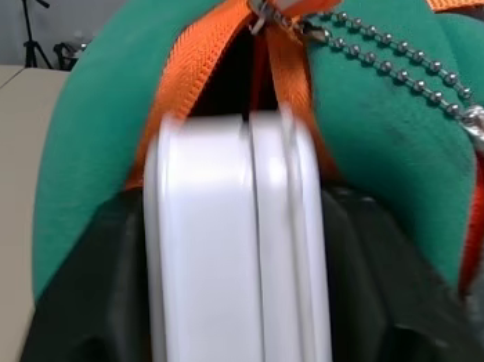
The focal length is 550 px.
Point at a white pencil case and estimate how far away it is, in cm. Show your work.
Pixel: (238, 249)
Edge pixels: (149, 276), (325, 264)
Span in the image = √((325 - 149)² + (276 - 264)²) = 176 px
Physical span ≈ 3.0 cm
Distance from the camera = focal length × physical span / span in the image = 550 × 3.0 / 176 = 9.4 cm
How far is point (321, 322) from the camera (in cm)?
8.9
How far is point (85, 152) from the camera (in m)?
0.12
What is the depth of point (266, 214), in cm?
9.2
